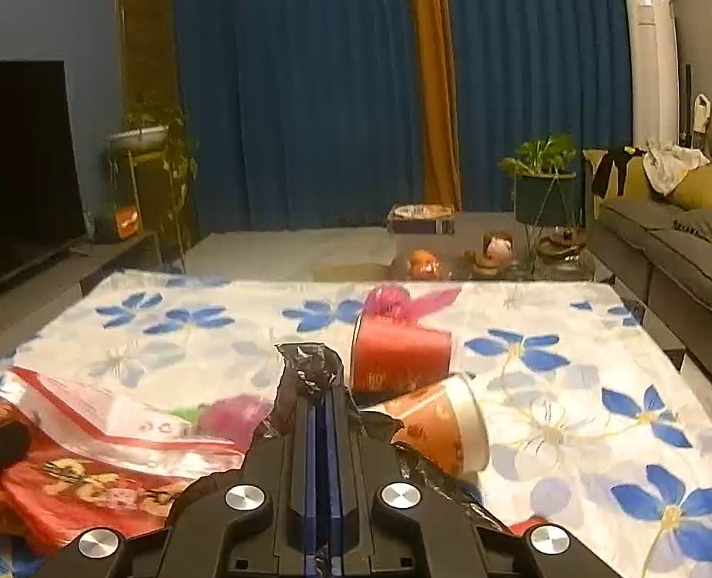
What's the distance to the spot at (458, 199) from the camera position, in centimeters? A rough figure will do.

332 centimeters

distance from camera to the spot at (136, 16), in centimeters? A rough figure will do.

252 centimeters

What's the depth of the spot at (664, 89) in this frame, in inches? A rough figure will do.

99 inches

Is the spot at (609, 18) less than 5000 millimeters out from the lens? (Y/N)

Y

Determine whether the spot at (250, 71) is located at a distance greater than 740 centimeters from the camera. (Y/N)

N

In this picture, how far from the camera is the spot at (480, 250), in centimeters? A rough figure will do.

146 centimeters

